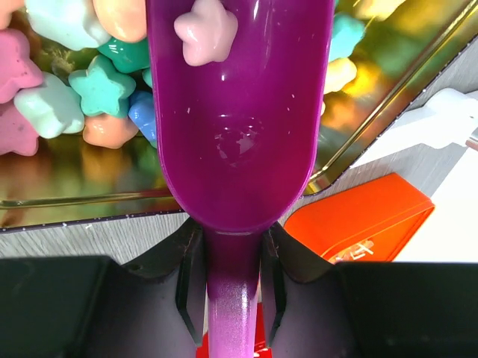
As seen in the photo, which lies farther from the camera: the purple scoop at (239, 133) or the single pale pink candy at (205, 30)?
the purple scoop

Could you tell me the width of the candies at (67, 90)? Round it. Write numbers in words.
two centimetres

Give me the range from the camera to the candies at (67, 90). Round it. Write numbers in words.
eleven centimetres

